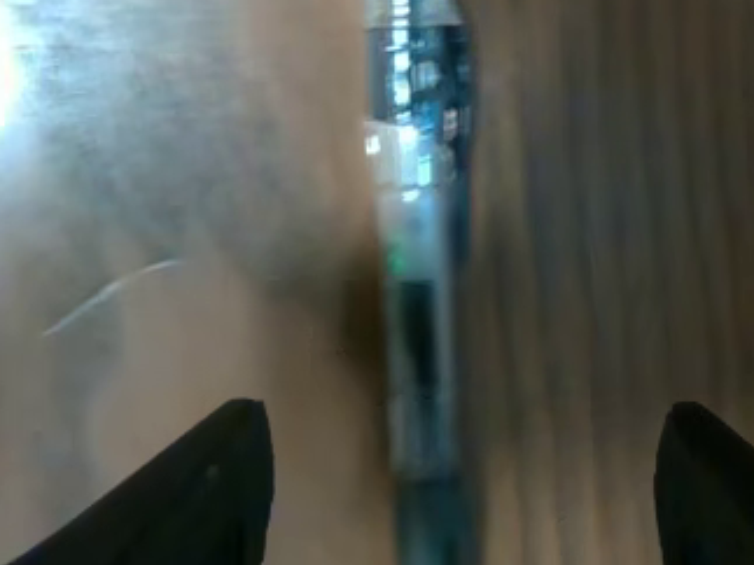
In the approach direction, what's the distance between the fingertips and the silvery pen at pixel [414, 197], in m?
approximately 0.025 m

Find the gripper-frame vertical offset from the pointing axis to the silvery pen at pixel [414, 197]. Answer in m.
up: 0.022 m

